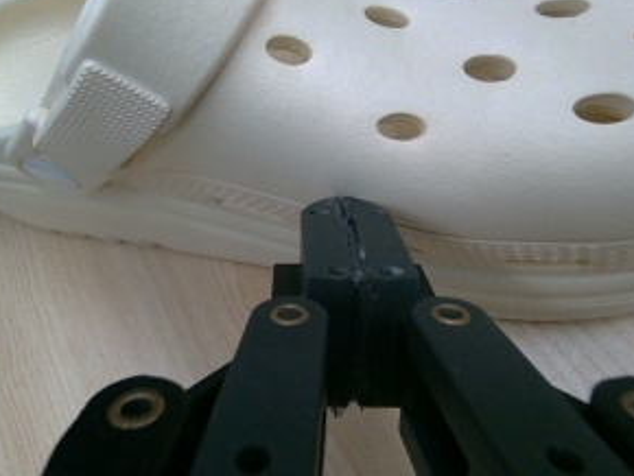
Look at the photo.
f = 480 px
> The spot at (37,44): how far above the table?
Its height is 1.0 inches.
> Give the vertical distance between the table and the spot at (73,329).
Its height is 0.0 inches.
